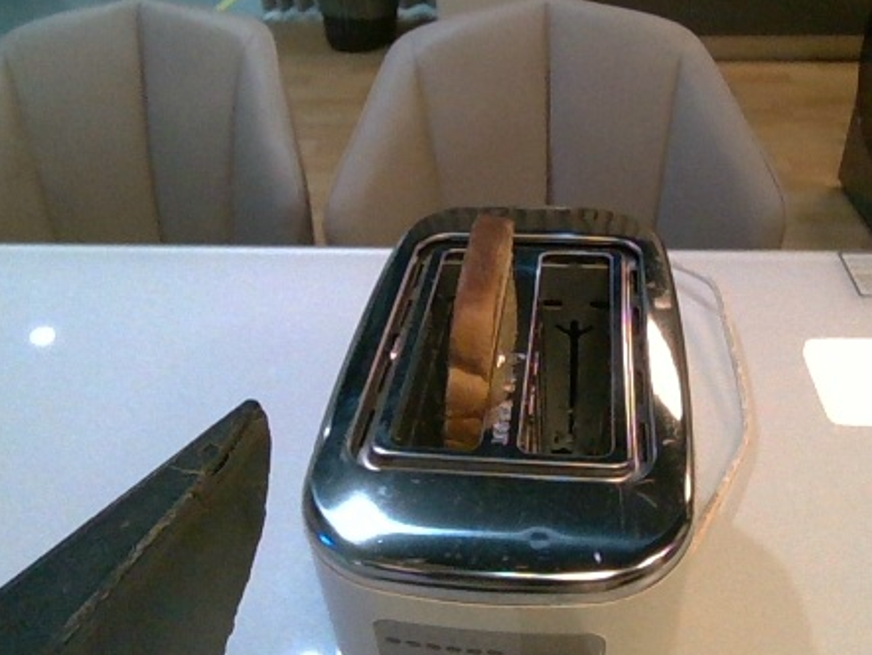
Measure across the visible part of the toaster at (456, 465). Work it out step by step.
Physical span: about 14.8 cm
Edge pixels: (310, 465), (693, 465)
Span in the image = 693 - 310 = 383 px
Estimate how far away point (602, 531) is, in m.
0.276
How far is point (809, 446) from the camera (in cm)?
55.9
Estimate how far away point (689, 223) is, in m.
0.893
